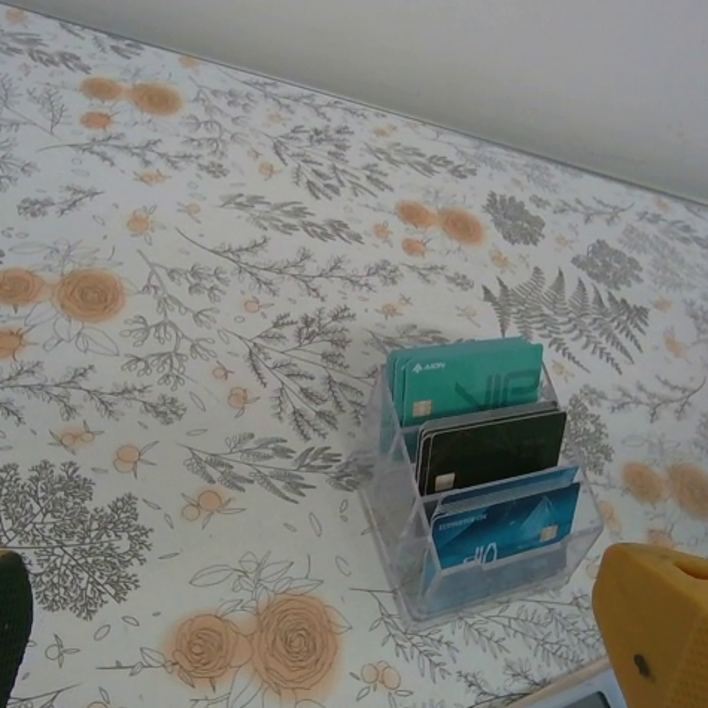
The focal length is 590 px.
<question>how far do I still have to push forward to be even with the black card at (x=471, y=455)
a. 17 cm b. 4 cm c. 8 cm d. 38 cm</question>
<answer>a</answer>
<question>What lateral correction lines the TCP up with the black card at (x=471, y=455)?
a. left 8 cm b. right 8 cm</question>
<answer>b</answer>
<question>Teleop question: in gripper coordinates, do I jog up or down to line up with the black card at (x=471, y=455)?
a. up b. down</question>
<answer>b</answer>
